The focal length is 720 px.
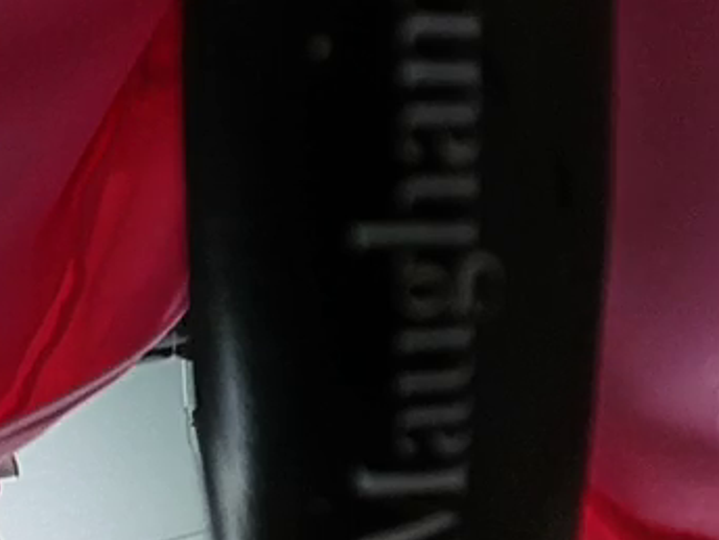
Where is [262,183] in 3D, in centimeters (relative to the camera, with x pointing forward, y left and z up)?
(4.7, 0.6, 0.6)

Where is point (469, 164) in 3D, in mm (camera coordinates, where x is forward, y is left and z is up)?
(46, -7, 7)

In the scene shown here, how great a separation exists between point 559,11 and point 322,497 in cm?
3.8

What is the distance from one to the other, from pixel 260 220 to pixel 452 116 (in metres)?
0.014

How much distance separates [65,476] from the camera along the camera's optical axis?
64.31 inches

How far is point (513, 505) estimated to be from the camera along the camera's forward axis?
5.3 cm

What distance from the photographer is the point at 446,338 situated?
0.048 meters

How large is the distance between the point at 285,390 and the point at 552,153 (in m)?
0.025

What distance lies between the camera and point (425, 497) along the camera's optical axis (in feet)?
0.168

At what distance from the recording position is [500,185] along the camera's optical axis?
0.046 m

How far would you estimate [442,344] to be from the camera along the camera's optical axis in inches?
1.90

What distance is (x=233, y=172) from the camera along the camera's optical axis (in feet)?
0.157

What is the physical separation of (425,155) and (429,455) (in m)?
0.021

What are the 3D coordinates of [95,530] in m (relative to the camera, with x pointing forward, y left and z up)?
(1.693, 0.681, -0.676)

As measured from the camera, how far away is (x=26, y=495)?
1610 mm

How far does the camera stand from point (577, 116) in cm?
4.7
